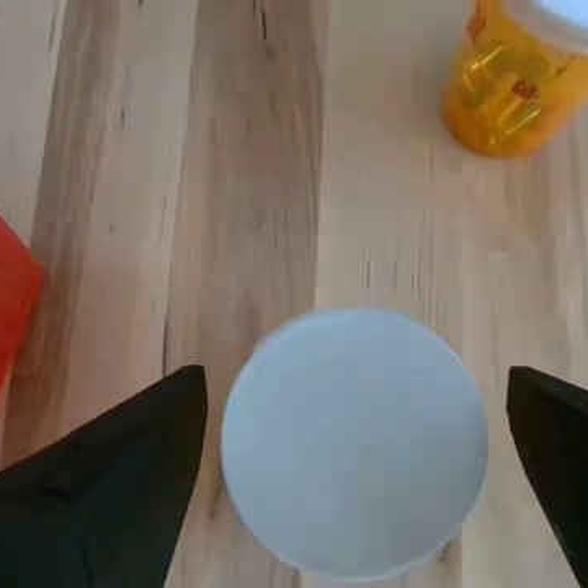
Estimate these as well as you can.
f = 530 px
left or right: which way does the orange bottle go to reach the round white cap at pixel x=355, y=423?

left

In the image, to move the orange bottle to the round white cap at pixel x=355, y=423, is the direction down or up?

down

